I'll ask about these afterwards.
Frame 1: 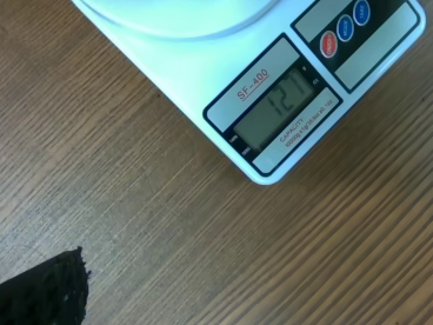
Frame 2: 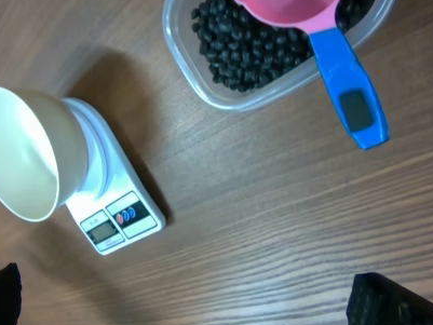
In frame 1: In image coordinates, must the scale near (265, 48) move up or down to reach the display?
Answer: Down.
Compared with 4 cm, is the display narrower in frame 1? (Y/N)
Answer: Y.
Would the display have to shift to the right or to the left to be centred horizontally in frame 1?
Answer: Left.
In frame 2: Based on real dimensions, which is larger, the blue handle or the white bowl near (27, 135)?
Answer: The white bowl.
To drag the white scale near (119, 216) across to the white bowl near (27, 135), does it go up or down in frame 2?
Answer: Up.
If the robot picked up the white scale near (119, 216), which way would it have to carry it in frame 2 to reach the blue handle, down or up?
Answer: Up.
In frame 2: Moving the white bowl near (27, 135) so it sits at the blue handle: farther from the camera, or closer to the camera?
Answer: Closer.
